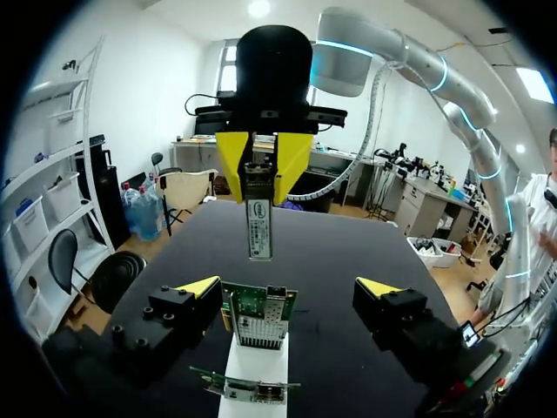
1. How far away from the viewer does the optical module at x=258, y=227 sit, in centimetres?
Its depth is about 11.9 centimetres.
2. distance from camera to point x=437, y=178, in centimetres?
That's 212.6 centimetres.
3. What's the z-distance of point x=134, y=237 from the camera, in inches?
Estimated at 53.2 inches.
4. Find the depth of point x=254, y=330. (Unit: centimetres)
I'd estimate 16.4 centimetres.
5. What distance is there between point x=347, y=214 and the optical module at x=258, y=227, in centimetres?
Approximately 246.4 centimetres.
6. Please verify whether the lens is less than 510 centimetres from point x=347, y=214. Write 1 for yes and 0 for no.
1
